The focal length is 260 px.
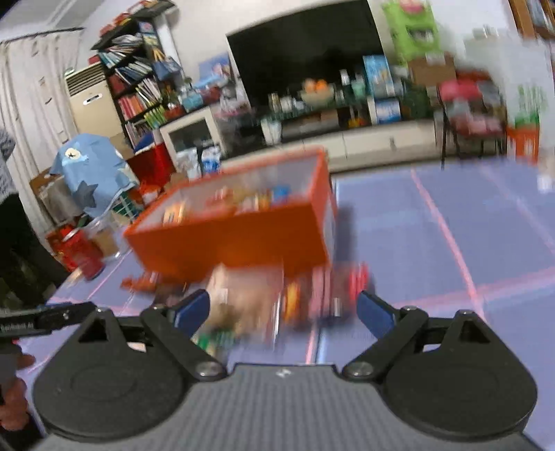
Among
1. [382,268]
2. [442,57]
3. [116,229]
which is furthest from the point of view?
[442,57]

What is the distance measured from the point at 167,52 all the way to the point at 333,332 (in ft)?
8.354

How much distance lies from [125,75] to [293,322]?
2.555 meters

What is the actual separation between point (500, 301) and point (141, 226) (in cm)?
47.5

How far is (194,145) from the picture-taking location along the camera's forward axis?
5.945 ft

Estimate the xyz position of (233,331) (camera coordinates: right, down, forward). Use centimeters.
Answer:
(-5.2, 10.1, 24.2)

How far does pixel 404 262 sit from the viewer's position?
0.885 feet

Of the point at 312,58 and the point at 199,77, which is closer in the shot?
the point at 312,58

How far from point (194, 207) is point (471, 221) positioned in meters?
0.468

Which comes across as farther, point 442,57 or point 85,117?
point 85,117

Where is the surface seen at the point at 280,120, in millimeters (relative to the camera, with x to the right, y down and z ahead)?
(-40, -710, 1572)

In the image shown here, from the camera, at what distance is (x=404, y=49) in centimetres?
130.0

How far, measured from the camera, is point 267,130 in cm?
156.1

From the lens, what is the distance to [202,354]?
6.3 centimetres

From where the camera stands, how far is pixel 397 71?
142.4cm

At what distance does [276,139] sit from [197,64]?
3.972 feet

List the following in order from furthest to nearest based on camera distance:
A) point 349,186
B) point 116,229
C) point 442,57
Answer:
point 442,57 → point 116,229 → point 349,186

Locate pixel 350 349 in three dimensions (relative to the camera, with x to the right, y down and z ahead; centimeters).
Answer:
(5.5, 10.4, 20.3)

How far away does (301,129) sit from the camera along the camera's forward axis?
154.8 centimetres

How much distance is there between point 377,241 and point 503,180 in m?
0.290

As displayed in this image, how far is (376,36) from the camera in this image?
124.2 cm

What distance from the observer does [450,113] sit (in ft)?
3.804

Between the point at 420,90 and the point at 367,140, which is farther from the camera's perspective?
the point at 367,140
